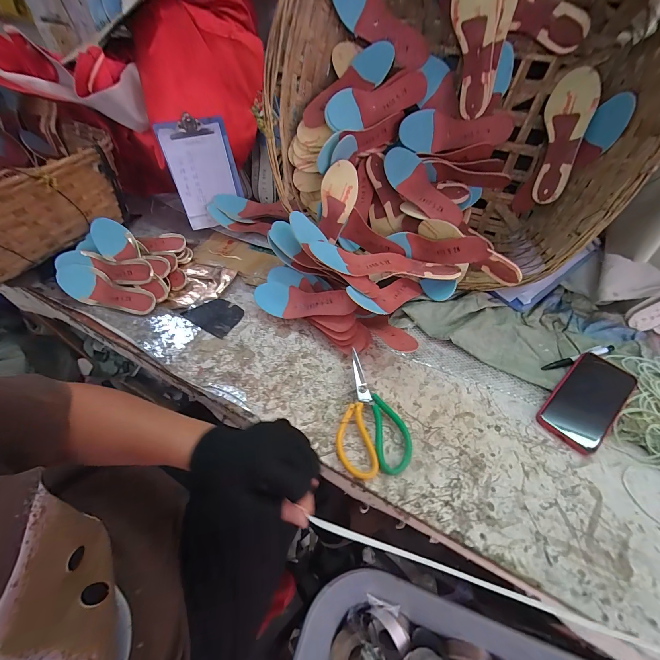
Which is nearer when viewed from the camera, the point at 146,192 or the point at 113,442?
the point at 113,442

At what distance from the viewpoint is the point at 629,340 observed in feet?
1.630

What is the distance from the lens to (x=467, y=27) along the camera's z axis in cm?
44.9

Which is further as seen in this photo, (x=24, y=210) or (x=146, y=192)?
(x=146, y=192)

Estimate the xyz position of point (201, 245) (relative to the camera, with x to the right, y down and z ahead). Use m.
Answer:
(-0.319, -0.210, 0.716)

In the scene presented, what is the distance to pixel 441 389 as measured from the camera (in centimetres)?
46.7

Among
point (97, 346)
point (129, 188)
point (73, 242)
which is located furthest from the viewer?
point (97, 346)

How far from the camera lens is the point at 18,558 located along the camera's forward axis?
0.186 metres

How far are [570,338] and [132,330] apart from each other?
2.642 feet

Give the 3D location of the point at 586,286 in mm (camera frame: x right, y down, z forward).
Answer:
(510, -87, 572)

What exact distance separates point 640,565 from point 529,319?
13.96 inches

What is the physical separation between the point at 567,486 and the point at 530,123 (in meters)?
0.601

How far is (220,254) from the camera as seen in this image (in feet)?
2.297

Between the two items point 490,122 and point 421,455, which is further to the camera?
point 490,122

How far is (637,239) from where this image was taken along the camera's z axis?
0.441 metres

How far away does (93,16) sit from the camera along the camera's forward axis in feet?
3.455

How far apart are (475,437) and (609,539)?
0.170m

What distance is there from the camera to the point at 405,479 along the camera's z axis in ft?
1.262

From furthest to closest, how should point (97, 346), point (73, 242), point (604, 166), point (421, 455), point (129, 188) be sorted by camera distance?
point (97, 346)
point (129, 188)
point (73, 242)
point (604, 166)
point (421, 455)

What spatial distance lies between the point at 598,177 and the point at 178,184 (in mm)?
830

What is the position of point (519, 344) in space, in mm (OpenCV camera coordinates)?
(334, 25, 507)

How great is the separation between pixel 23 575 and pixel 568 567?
502 mm

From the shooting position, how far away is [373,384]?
476 millimetres
